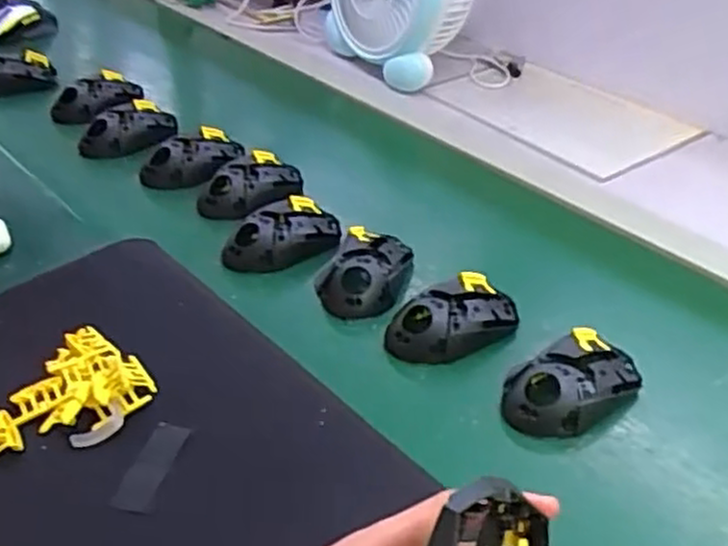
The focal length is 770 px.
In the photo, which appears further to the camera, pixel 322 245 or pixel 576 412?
pixel 322 245

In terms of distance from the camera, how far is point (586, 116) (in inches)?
38.31

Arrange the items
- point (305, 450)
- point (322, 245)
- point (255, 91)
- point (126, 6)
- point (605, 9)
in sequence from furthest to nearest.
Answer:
1. point (126, 6)
2. point (605, 9)
3. point (255, 91)
4. point (322, 245)
5. point (305, 450)

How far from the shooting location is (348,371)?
0.617m

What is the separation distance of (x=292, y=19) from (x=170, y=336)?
71.2cm

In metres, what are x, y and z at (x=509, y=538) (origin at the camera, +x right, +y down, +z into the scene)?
(0.065, 0.120, 0.346)

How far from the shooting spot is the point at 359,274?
0.664m

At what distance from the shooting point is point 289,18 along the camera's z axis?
1.169 meters

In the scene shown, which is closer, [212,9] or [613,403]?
[613,403]

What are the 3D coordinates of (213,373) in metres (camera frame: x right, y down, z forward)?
(-0.110, 0.074, 0.567)

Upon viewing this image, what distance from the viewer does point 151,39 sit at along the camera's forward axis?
116.1 centimetres

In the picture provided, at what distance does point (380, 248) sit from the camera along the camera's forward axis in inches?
27.49

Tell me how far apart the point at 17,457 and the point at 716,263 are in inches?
24.88

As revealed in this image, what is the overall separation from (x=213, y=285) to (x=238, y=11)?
69.5 centimetres

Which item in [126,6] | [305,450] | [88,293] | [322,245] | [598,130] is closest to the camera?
[305,450]

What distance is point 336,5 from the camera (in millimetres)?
1064

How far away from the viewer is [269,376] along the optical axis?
56.5 cm

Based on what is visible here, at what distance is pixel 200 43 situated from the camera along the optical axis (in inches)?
46.24

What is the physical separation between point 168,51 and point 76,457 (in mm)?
764

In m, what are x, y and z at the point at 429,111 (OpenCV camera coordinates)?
(0.085, -0.210, 1.001)

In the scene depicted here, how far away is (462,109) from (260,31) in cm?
38.0

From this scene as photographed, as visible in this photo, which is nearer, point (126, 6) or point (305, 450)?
point (305, 450)

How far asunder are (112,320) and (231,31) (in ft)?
2.345
